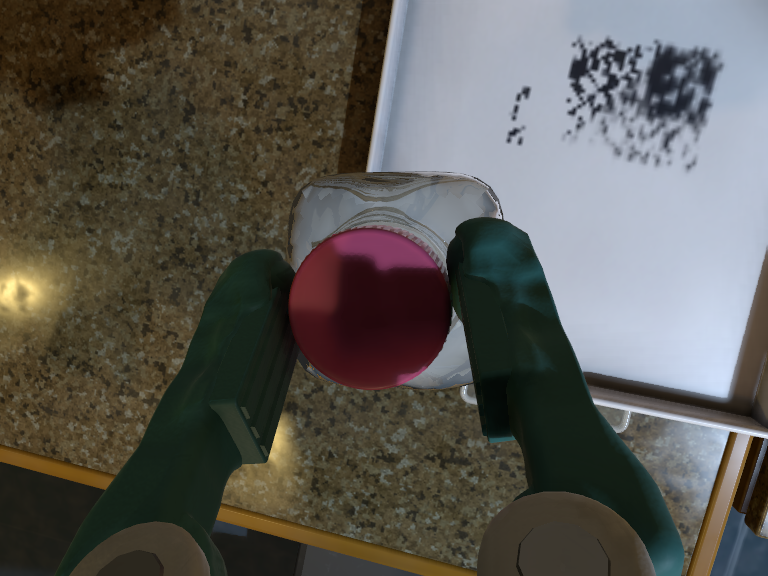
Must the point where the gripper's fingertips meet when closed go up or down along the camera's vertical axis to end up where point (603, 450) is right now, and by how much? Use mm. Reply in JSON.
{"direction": "down", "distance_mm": 22}

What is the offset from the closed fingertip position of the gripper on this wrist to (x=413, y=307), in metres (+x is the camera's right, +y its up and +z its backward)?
(0.007, -0.005, 0.017)

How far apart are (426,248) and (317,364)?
3.1 cm

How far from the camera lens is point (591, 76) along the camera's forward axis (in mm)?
340

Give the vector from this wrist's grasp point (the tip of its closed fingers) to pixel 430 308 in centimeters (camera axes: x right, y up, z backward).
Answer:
(1.0, -0.5, 1.7)

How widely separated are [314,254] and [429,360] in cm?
2.9

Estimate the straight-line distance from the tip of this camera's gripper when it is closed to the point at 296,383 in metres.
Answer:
0.28

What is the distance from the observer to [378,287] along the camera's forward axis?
107mm

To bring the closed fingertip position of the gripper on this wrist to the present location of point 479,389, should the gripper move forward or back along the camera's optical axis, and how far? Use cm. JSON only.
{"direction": "back", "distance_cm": 3.5}

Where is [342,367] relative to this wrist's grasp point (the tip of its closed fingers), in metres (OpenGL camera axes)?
(-0.006, -0.016, 0.014)

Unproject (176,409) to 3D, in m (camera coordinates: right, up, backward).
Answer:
(-0.033, -0.019, -0.093)

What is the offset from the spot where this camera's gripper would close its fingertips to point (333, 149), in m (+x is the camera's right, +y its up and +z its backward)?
(-0.030, 0.086, -0.246)

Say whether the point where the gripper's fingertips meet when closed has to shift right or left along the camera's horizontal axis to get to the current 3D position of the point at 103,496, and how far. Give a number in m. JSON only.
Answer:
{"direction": "left", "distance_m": 0.038}

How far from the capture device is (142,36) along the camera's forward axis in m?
0.38

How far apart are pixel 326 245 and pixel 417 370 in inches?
1.12

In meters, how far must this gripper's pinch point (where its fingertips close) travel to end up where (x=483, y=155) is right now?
0.25

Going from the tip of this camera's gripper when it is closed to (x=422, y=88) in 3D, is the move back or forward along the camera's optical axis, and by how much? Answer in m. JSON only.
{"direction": "forward", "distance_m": 0.230}

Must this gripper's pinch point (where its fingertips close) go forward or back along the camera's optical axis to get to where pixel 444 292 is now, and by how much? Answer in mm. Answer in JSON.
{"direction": "back", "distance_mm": 18}

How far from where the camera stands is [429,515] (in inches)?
15.43

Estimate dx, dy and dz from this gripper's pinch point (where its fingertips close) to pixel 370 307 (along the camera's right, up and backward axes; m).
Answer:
(-0.001, -0.005, 0.016)
